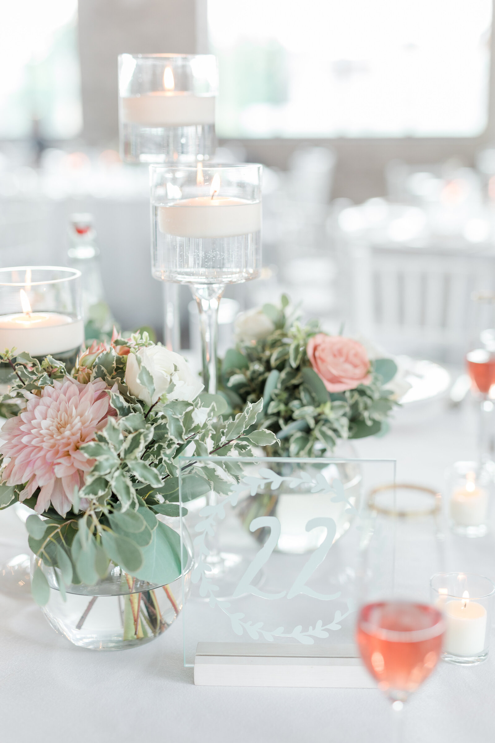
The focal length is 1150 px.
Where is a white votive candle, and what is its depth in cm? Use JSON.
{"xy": [210, 217], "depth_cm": 81.4}
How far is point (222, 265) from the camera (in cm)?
82.7
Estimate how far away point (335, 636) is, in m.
0.779
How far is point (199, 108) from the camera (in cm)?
97.5
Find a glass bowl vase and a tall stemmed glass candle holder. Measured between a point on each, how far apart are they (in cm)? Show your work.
Glass bowl vase: at (116, 606), depth ≈ 76.8 cm
Tall stemmed glass candle holder: at (205, 237), depth ≈ 81.8 cm
Gap in the image plane ≈ 26.0 cm
Depth gap = 81.8 - 76.8 = 5.0 cm
Total distance = √(gap in the image plane² + depth gap²) = √(26.0² + 5.0²) = 26.5 cm
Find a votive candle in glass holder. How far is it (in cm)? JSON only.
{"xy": [167, 107], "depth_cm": 96.2}
